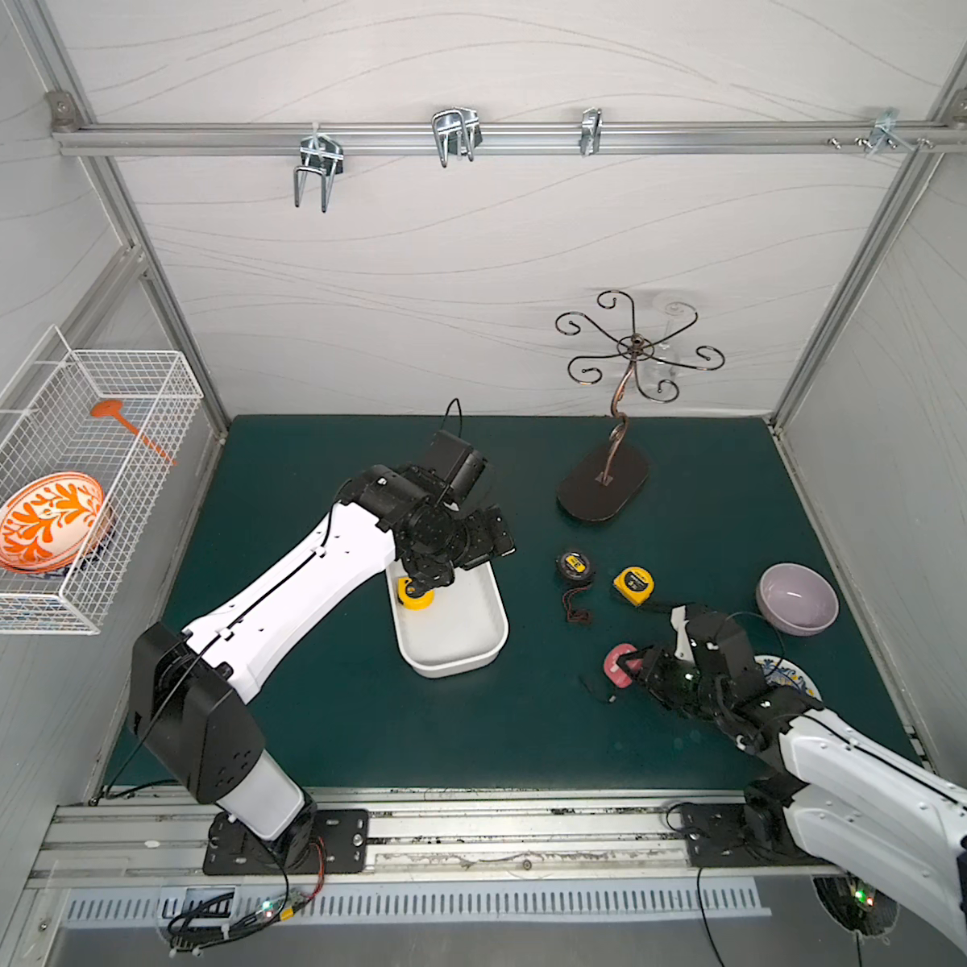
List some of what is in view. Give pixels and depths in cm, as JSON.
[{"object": "orange patterned plate", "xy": [50, 517], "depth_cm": 65.0}, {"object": "metal loop hook", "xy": [457, 130], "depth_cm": 78.3}, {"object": "aluminium base rail", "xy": [90, 840], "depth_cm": 76.1}, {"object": "black metal jewelry stand", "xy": [603, 486], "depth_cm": 111.0}, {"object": "orange spatula", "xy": [104, 407], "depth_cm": 79.2}, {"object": "metal double hook", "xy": [321, 152], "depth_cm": 79.6}]
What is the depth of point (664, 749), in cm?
82.4
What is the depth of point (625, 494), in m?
1.089
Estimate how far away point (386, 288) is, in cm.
104.8
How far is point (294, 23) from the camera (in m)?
0.746
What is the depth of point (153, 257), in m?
0.958
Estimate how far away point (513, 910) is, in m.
0.707
